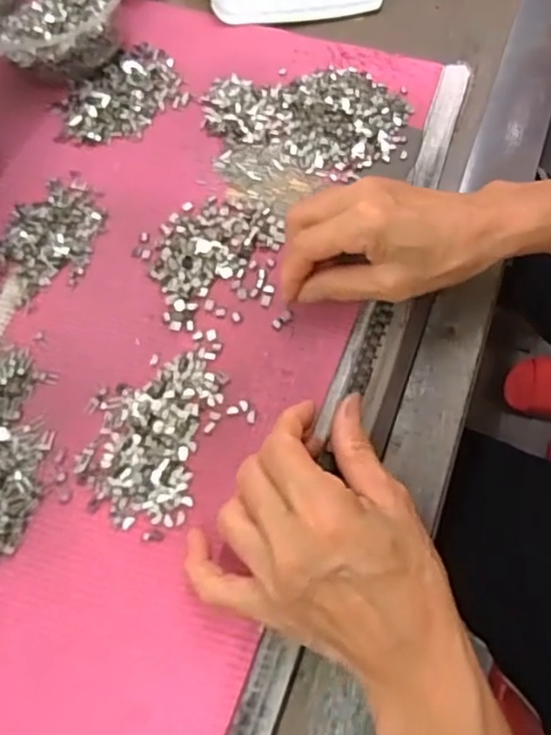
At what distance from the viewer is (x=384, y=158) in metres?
0.438

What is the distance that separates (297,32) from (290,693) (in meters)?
0.425

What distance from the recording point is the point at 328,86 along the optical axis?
442 mm

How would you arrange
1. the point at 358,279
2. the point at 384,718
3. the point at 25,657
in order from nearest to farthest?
the point at 384,718, the point at 358,279, the point at 25,657

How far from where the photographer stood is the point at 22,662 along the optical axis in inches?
16.14

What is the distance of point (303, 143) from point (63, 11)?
0.667ft

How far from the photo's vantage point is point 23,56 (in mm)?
461

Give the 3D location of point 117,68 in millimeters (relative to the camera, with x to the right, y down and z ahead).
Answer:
(-124, -231, 492)

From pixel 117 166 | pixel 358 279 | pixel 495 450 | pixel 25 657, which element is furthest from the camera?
pixel 495 450

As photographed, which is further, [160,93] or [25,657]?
[160,93]

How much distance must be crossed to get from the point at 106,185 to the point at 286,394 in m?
0.199

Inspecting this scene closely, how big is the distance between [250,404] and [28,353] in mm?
142

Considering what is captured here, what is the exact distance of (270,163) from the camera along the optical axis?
1.491 ft

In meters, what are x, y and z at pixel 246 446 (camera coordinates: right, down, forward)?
(-0.012, 0.035, 0.408)

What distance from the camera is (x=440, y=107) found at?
0.439 meters

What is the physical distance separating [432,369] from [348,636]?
14.6cm

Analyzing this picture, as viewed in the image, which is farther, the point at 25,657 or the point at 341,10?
the point at 341,10

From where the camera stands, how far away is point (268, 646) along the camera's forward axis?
0.376 metres

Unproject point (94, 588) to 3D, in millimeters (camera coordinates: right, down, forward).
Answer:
(-84, 98, 408)

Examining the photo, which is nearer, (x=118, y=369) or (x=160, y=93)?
(x=118, y=369)

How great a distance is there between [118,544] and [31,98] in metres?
0.320

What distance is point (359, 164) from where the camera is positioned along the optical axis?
44.0 centimetres

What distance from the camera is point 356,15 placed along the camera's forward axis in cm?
48.5
